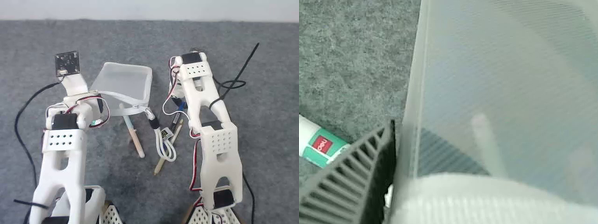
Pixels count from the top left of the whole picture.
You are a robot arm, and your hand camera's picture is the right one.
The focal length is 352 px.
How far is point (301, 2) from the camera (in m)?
0.23
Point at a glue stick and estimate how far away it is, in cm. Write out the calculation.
Pixel: (304, 136)
Opposite edges: (299, 155), (317, 124)
Size in the image = sqrt((317 - 299)**2 + (155 - 124)**2) = 36 px
Real size ~ 1.9 cm
Distance = focal length * real size / size in the image = 352 * 1.9 / 36 = 18.6 cm
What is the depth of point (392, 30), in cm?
23.2
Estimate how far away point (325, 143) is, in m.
0.20
